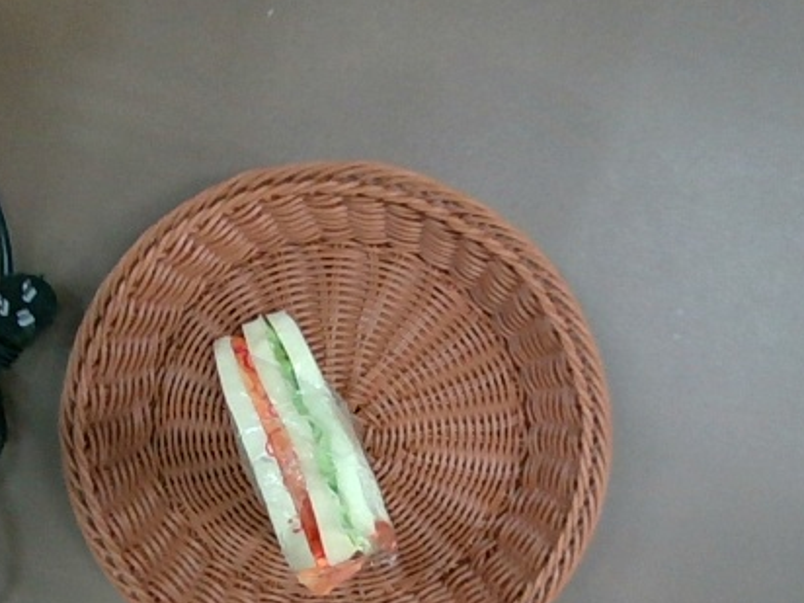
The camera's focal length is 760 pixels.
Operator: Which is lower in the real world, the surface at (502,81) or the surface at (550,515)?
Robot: The surface at (502,81) is lower.
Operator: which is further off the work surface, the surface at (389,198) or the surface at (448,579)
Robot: The surface at (389,198) is higher.
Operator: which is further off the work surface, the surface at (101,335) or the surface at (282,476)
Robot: It's the surface at (282,476).
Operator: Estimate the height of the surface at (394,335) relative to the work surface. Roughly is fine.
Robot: It's 2cm up.
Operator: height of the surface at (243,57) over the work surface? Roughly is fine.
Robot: Its height is 0cm.
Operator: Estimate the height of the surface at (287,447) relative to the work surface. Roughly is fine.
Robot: It's 9cm up.
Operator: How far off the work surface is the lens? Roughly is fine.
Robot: The camera is at 44cm.
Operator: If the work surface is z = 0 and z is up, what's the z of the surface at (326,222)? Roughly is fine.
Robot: It's 3cm up.
